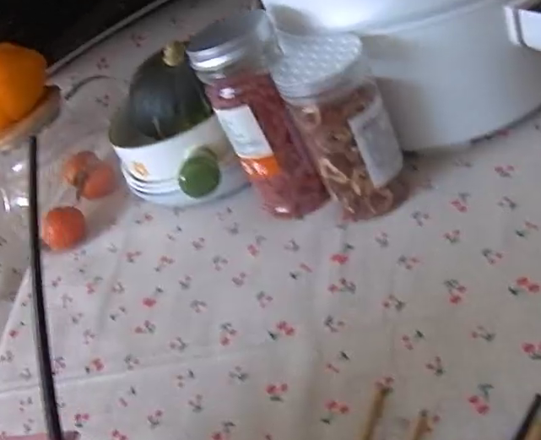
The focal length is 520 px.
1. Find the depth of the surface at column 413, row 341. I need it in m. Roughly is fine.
0.34 m
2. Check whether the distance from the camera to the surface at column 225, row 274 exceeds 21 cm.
yes
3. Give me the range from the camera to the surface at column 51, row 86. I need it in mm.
546 mm
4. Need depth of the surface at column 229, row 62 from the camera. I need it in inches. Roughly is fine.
16 in
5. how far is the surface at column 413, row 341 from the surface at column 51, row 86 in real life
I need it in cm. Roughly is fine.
40 cm
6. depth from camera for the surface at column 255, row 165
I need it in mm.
444 mm
